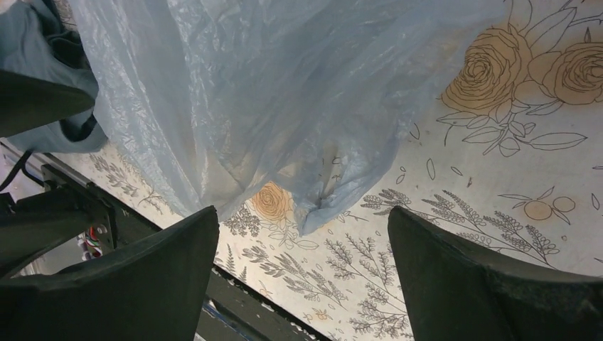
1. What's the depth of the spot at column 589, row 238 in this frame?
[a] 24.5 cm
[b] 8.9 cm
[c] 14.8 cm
[c]
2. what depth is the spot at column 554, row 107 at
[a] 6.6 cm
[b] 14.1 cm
[b]
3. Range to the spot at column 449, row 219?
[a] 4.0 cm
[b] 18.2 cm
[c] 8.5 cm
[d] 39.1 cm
[b]
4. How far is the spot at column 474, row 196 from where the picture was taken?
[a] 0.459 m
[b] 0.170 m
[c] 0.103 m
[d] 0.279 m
[b]
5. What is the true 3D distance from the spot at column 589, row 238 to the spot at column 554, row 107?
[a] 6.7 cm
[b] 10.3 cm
[a]
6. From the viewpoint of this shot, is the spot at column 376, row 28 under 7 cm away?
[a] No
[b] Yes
[a]
